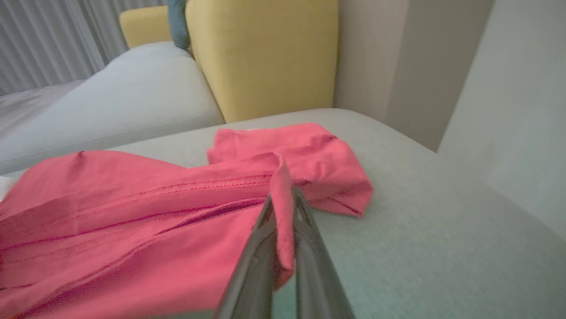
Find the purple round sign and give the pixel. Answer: not found
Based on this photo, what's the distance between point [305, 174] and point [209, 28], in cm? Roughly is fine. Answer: 48
